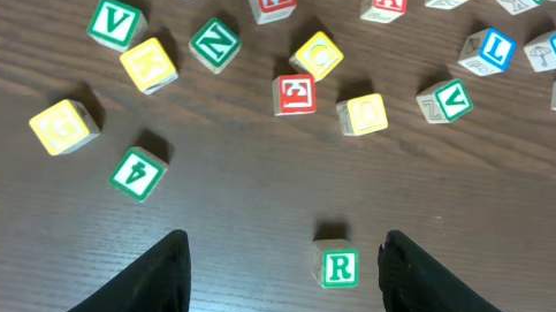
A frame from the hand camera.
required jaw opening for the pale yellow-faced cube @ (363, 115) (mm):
37
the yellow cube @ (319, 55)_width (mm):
33
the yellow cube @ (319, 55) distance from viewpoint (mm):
301
